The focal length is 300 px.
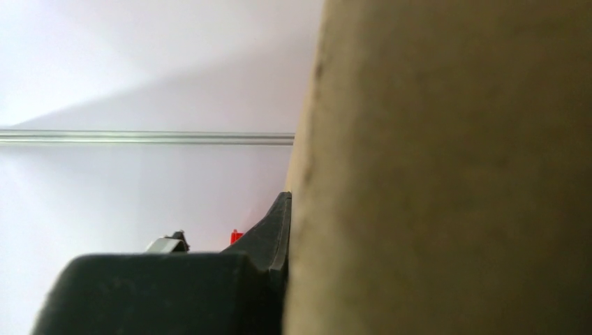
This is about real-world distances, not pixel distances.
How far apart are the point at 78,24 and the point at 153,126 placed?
1.243 feet

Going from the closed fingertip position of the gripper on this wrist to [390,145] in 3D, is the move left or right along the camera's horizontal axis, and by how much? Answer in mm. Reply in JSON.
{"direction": "right", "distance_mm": 23}

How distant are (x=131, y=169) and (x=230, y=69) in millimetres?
484

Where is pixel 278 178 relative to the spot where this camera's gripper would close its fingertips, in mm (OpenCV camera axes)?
(-38, 19, 754)

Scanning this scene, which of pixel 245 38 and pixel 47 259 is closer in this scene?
pixel 245 38

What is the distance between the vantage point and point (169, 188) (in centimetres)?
85.5

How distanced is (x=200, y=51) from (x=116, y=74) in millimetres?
194

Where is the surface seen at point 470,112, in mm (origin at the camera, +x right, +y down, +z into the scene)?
(31, -9, 51)

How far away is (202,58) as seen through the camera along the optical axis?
53.6 cm

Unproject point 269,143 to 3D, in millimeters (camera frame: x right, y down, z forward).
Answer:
(-72, -68, 911)

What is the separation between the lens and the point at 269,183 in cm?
89.6

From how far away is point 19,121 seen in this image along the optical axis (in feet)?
2.486

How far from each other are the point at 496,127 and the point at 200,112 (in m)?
0.745

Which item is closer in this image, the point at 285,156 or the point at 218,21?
the point at 218,21

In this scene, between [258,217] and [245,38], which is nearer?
[245,38]

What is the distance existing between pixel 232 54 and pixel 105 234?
624 millimetres

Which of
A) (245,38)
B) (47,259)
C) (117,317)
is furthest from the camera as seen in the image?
(47,259)

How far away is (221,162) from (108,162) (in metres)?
0.318

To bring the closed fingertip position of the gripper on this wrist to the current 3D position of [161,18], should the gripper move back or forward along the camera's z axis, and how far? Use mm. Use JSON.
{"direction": "forward", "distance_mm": 292}

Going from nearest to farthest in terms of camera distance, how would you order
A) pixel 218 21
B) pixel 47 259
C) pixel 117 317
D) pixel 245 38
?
pixel 117 317 < pixel 218 21 < pixel 245 38 < pixel 47 259

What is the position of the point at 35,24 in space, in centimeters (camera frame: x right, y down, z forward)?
(-39.5, -21.7, 45.5)

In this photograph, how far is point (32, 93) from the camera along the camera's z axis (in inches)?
25.17

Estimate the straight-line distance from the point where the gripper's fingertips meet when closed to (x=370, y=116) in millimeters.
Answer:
101

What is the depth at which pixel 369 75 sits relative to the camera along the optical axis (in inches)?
2.21

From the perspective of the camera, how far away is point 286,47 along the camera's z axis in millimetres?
515

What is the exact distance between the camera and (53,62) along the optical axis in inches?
21.27

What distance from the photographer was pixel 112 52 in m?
0.516
